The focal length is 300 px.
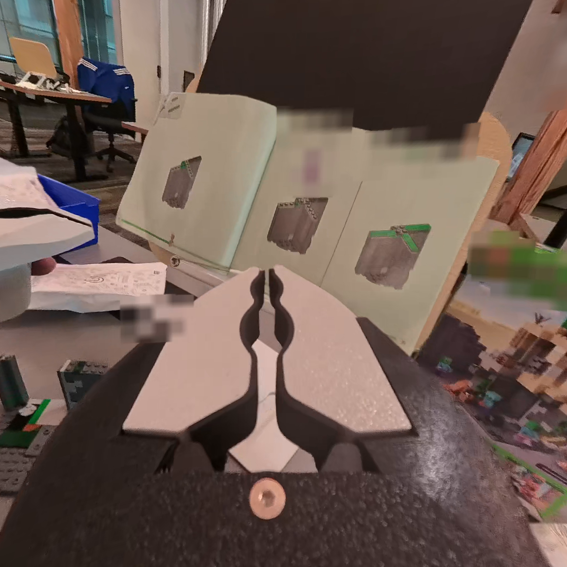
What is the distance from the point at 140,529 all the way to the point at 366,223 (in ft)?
0.899

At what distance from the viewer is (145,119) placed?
187.43 inches

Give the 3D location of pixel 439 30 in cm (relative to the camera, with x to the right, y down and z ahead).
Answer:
(13.3, -21.7, 27.0)

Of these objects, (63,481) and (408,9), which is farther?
(408,9)

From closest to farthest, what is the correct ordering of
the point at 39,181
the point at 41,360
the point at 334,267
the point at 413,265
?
the point at 413,265
the point at 334,267
the point at 41,360
the point at 39,181

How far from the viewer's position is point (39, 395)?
338mm

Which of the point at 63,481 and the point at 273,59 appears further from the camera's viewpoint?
the point at 273,59

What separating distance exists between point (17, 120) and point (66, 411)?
13.615 ft

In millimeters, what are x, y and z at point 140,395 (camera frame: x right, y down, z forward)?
(-34, 27, 68)

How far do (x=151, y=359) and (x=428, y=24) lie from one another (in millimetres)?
352

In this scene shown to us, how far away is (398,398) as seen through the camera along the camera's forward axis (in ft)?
0.234

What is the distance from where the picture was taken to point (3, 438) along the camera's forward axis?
0.939 ft

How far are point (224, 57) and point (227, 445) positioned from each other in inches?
15.33

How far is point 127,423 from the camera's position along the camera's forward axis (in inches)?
2.45

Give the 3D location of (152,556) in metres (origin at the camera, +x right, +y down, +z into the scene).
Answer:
(-0.019, 0.040, 0.041)

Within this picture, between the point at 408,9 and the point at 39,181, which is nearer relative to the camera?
the point at 408,9

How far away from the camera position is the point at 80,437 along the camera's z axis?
0.059 metres

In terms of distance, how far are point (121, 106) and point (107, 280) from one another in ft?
13.423

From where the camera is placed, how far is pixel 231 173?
0.309 m

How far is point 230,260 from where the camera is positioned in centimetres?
32.1

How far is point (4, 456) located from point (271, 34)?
1.654 ft

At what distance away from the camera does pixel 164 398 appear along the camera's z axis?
0.068 m

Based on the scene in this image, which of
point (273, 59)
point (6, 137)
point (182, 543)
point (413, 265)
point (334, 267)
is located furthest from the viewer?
point (6, 137)
